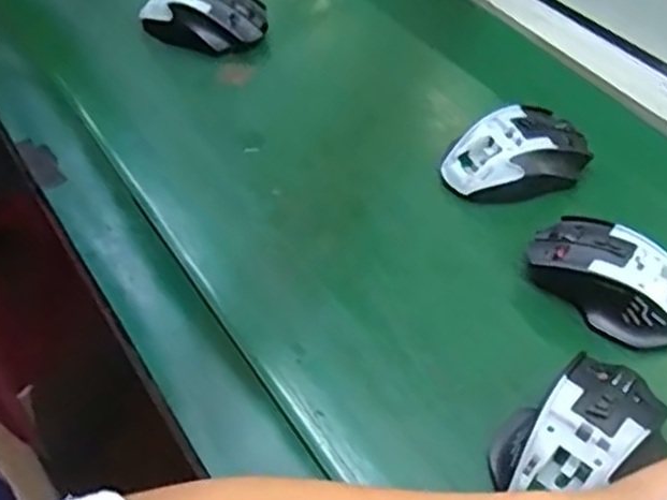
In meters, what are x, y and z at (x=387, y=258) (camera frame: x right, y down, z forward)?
(0.037, 0.006, 0.513)

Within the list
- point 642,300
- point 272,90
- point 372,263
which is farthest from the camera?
point 272,90

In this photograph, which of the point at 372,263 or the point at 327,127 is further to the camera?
the point at 327,127

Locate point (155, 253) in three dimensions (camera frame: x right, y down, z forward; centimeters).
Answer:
(-11.4, 0.2, 48.6)

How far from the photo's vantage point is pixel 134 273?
48.2 cm

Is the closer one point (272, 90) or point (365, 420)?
point (365, 420)

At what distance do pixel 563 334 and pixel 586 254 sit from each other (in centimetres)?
5.3

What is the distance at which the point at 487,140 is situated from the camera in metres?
0.557

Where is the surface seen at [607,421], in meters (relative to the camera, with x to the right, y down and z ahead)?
(0.144, 0.090, 0.387)

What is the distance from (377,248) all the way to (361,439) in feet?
0.488

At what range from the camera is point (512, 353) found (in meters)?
0.464

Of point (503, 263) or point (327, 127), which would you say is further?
point (327, 127)

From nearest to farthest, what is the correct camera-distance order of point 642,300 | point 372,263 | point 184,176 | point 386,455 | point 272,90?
1. point 386,455
2. point 642,300
3. point 372,263
4. point 184,176
5. point 272,90

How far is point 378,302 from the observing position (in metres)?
0.485

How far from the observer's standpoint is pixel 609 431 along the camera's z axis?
1.260 ft

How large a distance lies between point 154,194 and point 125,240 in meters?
0.061

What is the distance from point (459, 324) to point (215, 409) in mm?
162

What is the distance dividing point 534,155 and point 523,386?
0.599 ft

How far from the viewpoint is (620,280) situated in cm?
46.0

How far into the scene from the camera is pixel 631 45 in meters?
0.706

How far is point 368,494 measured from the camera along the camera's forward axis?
1.102ft

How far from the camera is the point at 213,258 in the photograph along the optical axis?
0.525 meters

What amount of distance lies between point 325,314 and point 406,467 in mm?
110
